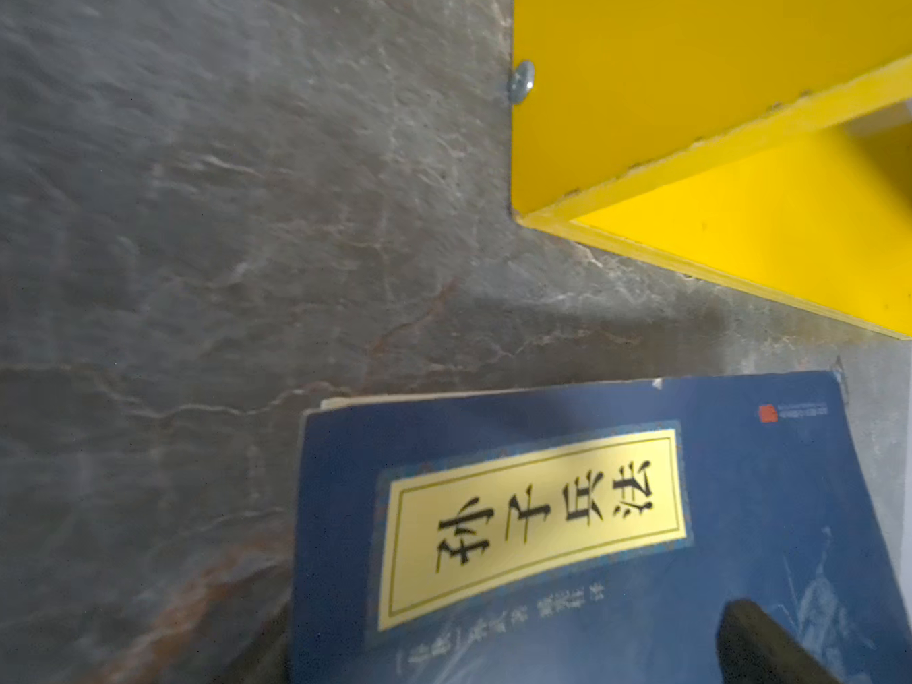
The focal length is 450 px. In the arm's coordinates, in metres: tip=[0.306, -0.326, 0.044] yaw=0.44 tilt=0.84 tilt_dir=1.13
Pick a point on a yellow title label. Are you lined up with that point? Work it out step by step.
Yellow title label: pixel (555, 534)
Where the gripper would land, going straight down: (497, 627)
Error right in the picture: about 0.018 m
Error up in the picture: about 0.015 m
Picture right, in the arm's axes = (cos(yaw), sin(yaw)) = (cos(0.44), sin(0.44)) = (0.905, 0.426)
Picture up, in the arm's axes = (-sin(yaw), cos(yaw)) = (-0.426, 0.905)
Move = error right * picture right + error up * picture up = 0.018 * (0.905, 0.426) + 0.015 * (-0.426, 0.905) = (0.010, 0.021) m
Goal = tip + move = (0.306, -0.326) + (0.010, 0.021) = (0.316, -0.305) m
Distance to move = sqrt(0.010^2 + 0.021^2) = 0.023 m
Lined up (within 0.02 m)? 0.023 >= 0.02, so no
